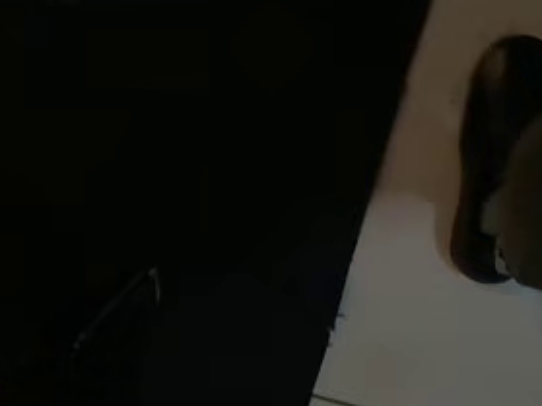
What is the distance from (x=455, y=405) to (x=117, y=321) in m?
0.606

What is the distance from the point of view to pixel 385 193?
59.9cm

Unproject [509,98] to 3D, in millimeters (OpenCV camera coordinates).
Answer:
(176, -77, 560)

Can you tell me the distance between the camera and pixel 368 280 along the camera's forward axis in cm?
62.3

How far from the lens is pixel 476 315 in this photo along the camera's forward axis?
0.629 metres

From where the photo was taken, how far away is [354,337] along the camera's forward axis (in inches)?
25.14

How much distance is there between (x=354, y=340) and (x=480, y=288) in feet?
0.368

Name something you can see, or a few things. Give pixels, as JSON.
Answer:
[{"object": "black mat", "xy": [63, 127]}]

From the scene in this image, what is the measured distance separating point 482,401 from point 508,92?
0.267 metres

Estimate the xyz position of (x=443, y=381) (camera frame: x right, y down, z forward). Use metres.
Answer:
(0.146, 0.151, 0.647)

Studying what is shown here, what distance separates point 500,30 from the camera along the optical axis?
569mm

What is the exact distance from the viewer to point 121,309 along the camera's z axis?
3.78 inches

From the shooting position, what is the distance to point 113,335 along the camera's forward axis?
3.65 inches

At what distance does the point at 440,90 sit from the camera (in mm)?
581
